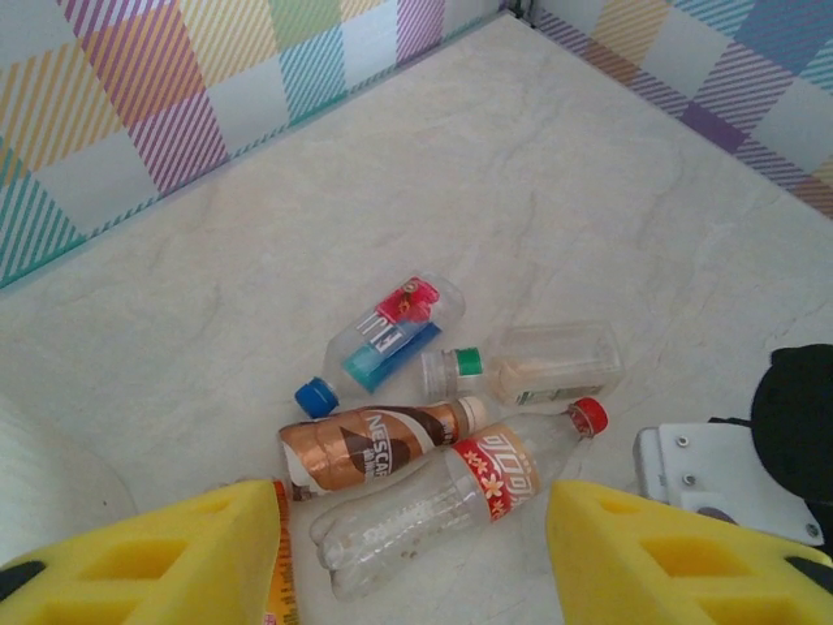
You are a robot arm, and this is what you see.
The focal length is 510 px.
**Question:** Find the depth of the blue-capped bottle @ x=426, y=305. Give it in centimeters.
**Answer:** 43.0 cm

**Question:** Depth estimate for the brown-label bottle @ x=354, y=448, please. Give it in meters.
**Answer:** 0.365 m

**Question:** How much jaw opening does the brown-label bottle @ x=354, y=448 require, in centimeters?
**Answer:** 4.9 cm

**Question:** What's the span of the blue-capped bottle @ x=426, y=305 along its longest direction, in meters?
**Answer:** 0.161 m

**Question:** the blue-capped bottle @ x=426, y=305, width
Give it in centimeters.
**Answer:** 5.5 cm

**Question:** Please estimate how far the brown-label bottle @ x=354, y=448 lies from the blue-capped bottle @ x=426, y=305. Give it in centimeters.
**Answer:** 13.3 cm

